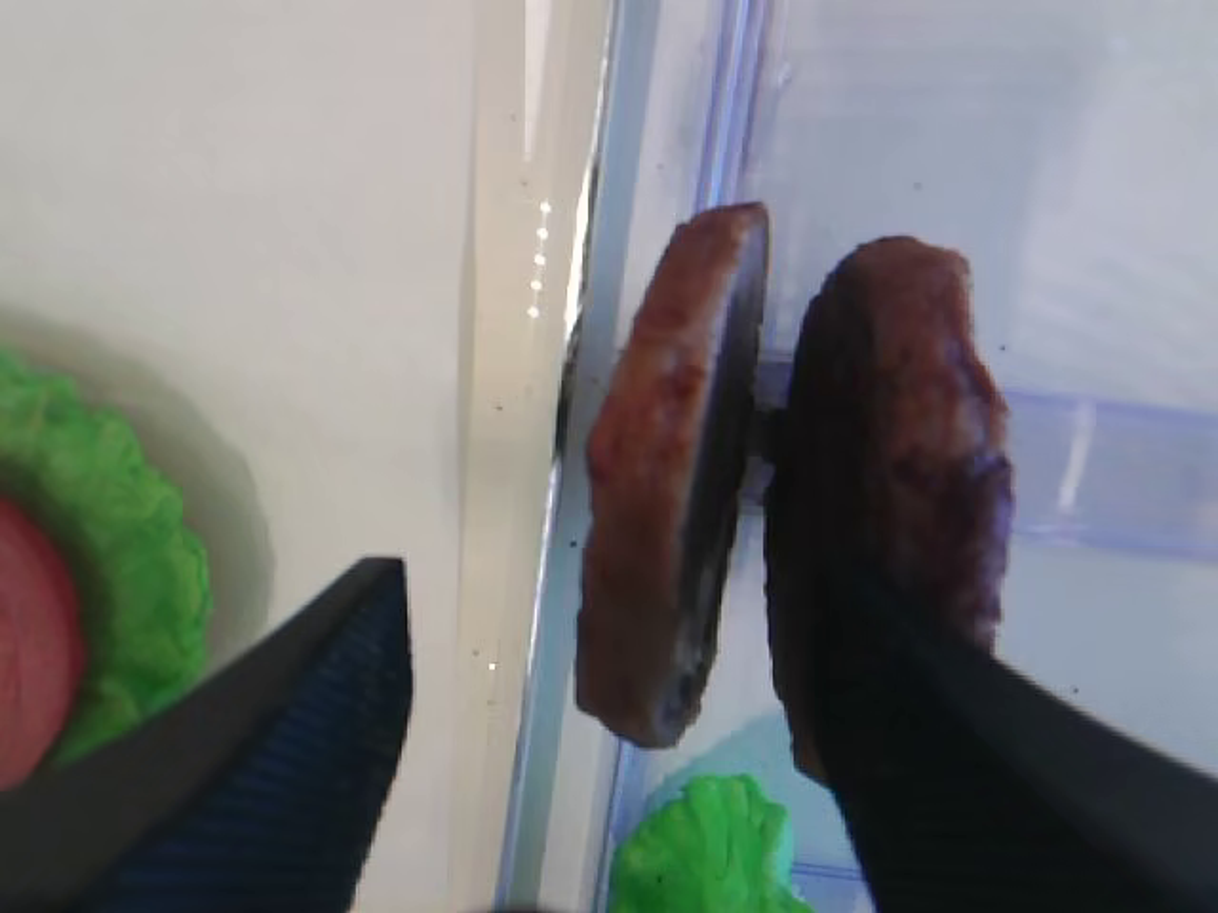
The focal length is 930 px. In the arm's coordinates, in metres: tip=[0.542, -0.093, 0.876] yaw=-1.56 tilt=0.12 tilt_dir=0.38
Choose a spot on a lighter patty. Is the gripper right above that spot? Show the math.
Lighter patty: at (659, 535)
Going straight down, the gripper lands at: (610, 617)
Offset right in the picture ≈ 0.006 m
Offset up in the picture ≈ 0.014 m
Picture right, in the arm's axes = (cos(yaw), sin(yaw)) = (cos(-1.56), sin(-1.56)) = (0.011, -1.000)
Picture up, in the arm's axes = (-sin(yaw), cos(yaw)) = (1.000, 0.011)
Move = offset right · picture right + offset up · picture up = 0.006 · (0.011, -1.000) + 0.014 · (1.000, 0.011) = (0.014, -0.006) m
Target = tip + move = (0.542, -0.093) + (0.014, -0.006) = (0.556, -0.099) m
Length of the move = √(0.014² + (-0.006)²) = 0.015 m
Lined up (within 0.02 m)? 0.015 < 0.02, so yes
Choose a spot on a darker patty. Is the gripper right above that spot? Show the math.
Darker patty: at (895, 474)
Going straight down, the gripper lands at: (610, 617)
Offset right in the picture ≈ 0.036 m
Offset up in the picture ≈ 0.021 m
Picture right, in the arm's axes = (cos(yaw), sin(yaw)) = (cos(-1.56), sin(-1.56)) = (0.011, -1.000)
Picture up, in the arm's axes = (-sin(yaw), cos(yaw)) = (1.000, 0.011)
Move = offset right · picture right + offset up · picture up = 0.036 · (0.011, -1.000) + 0.021 · (1.000, 0.011) = (0.021, -0.036) m
Target = tip + move = (0.542, -0.093) + (0.021, -0.036) = (0.563, -0.129) m
Length of the move = √(0.021² + (-0.036)²) = 0.042 m
Lined up (within 0.02 m)? 0.042 ≥ 0.02, so no
